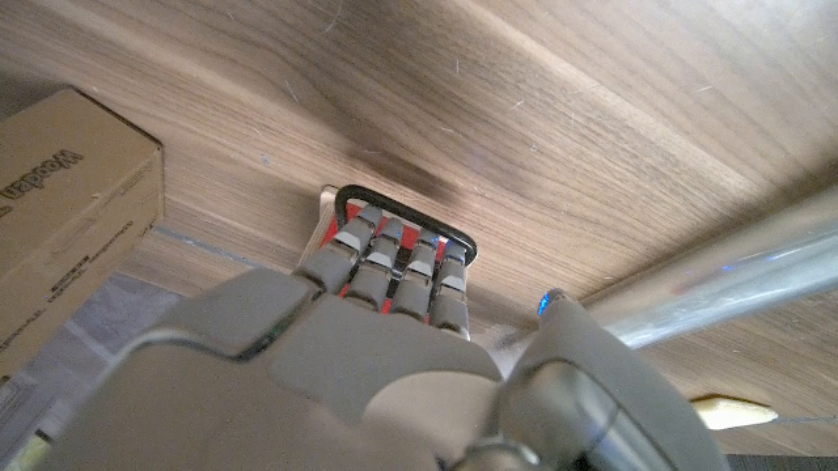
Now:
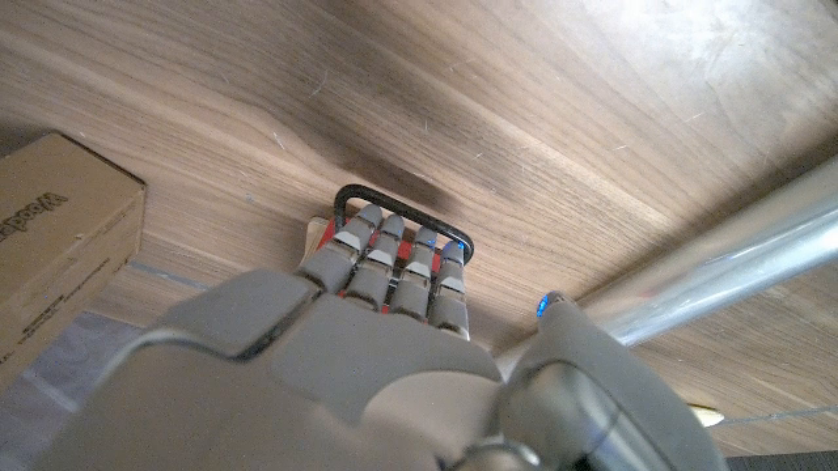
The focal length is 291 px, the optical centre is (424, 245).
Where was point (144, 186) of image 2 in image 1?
[160, 146]
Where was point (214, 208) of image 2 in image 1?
[230, 171]
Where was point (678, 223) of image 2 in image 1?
[766, 188]
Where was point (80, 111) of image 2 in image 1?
[89, 62]
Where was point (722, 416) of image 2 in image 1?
[775, 414]
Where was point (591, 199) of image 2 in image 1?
[654, 158]
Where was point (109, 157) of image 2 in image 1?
[123, 115]
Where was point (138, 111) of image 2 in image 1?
[144, 60]
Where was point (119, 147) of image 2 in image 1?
[132, 102]
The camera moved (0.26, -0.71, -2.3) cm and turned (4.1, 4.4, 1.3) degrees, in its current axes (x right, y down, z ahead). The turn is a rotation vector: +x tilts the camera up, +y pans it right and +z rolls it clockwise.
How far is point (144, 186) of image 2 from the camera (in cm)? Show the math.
Same point in image 1: (160, 146)
Lens distortion: small
Without the rotation = (160, 146) rotated by (-4.1, -4.4, -1.3) degrees = (121, 169)
Disparity in x = 121 - 144 = -23 px
Pixels from centre = 121 - 424 = -303 px
Depth = (focal length * move right - pixels from centre * move ahead) / disparity = (291 * 0.26 - (-303) * (-2.3)) / (-23) = (75.66 - 696.9) / (-23) = -621.24 / (-23) = 27.0 cm
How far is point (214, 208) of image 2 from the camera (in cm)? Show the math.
Same point in image 1: (230, 171)
Lens distortion: small
Without the rotation = (230, 171) rotated by (-4.1, -4.4, -1.3) degrees = (198, 194)
Disparity in x = 198 - 214 = -16 px
Pixels from centre = 198 - 424 = -226 px
Depth = (focal length * move right - pixels from centre * move ahead) / disparity = (291 * 0.26 - (-226) * (-2.3)) / (-16) = (75.66 - 519.8) / (-16) = -444.14 / (-16) = 27.8 cm
